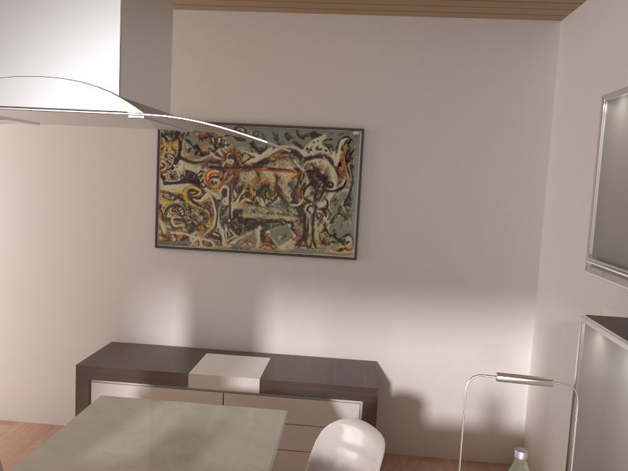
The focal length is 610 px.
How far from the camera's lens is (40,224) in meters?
3.95

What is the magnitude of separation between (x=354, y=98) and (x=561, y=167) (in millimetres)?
1249

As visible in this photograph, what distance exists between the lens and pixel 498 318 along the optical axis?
149 inches

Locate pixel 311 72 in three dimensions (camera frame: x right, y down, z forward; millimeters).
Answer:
(-13, -988, 3728)

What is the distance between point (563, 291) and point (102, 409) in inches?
92.8

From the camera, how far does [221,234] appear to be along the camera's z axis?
12.6 feet

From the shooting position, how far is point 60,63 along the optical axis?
0.94m

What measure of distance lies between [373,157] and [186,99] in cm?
121

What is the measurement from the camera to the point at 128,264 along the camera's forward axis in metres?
3.92

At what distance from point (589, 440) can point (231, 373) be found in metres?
1.97

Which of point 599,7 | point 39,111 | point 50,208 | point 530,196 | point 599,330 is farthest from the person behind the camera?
point 50,208

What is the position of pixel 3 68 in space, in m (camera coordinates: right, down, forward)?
(-0.48, -0.26, 0.95)

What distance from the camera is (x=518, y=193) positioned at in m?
3.70

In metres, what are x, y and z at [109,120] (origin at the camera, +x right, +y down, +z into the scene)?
(-0.34, -0.19, 1.03)

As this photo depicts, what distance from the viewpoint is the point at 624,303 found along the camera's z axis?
2.18 metres

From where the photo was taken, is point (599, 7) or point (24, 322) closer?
point (599, 7)

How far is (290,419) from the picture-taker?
3376 millimetres

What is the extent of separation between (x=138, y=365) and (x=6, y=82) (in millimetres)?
2788

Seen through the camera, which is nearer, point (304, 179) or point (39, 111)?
point (39, 111)

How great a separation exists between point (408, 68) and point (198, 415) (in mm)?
2356

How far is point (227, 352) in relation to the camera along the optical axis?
3.83 meters

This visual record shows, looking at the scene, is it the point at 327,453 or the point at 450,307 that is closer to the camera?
the point at 327,453

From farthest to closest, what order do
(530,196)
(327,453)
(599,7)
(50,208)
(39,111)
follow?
(50,208)
(530,196)
(599,7)
(327,453)
(39,111)
